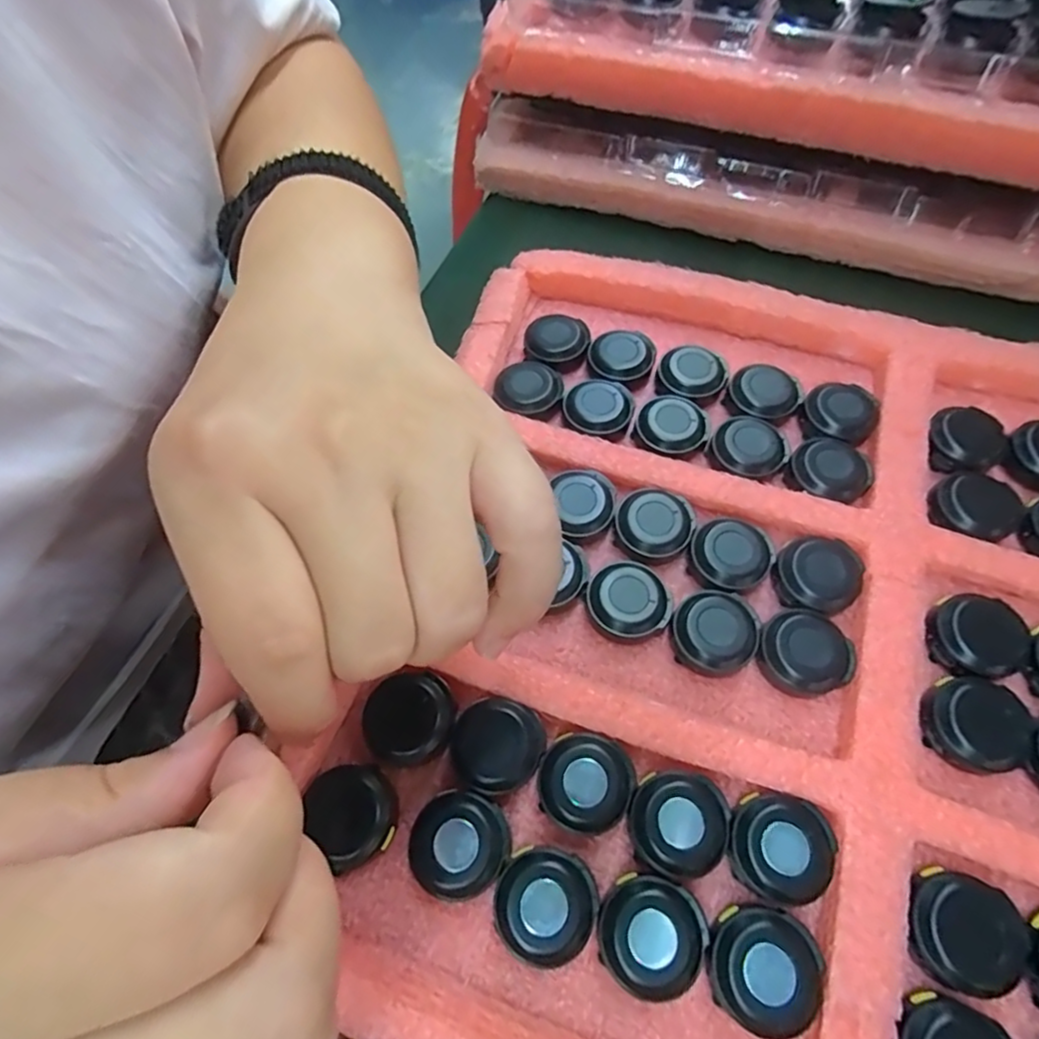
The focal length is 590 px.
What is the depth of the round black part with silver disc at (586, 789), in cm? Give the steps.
Endpoints: (586, 732), (586, 834)
Physical span ≈ 3.3 cm
Apparent span = 834 - 732 = 102 px
Distance from the camera = focal length × physical span / apparent span = 590 × 3.3 / 102 = 19.1 cm
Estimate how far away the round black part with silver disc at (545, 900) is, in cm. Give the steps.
Endpoints: (545, 847), (545, 968)
Physical span ≈ 3.6 cm
Apparent span = 968 - 847 = 121 px
Distance from the camera = focal length × physical span / apparent span = 590 × 3.6 / 121 = 17.6 cm
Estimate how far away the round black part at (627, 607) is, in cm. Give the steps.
Endpoints: (584, 602), (670, 602)
Physical span ≈ 3.2 cm
Apparent span = 670 - 584 = 86 px
Distance from the camera = focal length × physical span / apparent span = 590 × 3.2 / 86 = 22.0 cm
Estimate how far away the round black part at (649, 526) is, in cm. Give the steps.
Endpoints: (614, 526), (693, 526)
Physical span ≈ 3.1 cm
Apparent span = 693 - 614 = 79 px
Distance from the camera = focal length × physical span / apparent span = 590 × 3.1 / 79 = 23.2 cm
